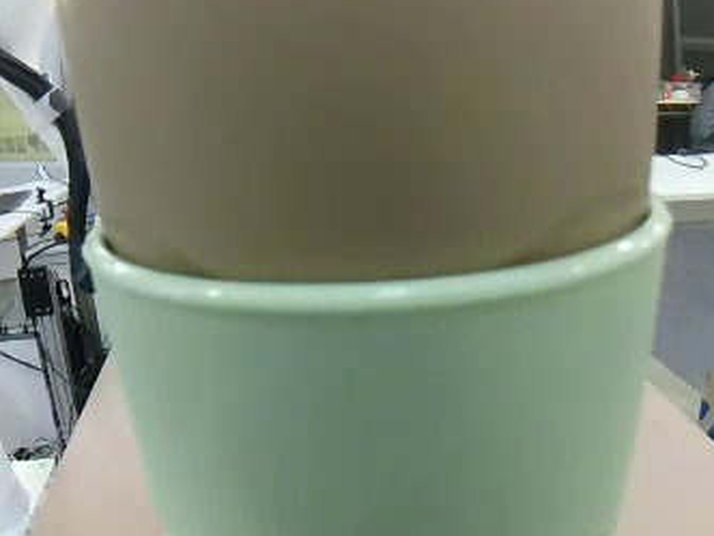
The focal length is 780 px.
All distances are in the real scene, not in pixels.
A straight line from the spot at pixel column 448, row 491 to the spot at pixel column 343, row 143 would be thirty-five millimetres long.
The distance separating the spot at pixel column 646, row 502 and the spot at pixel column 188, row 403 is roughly five hundred seventy-eight millimetres.
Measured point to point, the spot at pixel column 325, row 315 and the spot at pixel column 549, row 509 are thirty-five millimetres apart.
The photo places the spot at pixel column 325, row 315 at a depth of sixty-six millimetres.
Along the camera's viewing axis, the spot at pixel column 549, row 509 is seventy-nine millimetres out.
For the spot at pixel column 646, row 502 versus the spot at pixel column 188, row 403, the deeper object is the spot at pixel column 646, row 502.
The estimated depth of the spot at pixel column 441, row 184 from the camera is sixty-four millimetres.
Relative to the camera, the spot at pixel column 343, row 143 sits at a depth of sixty-three millimetres.
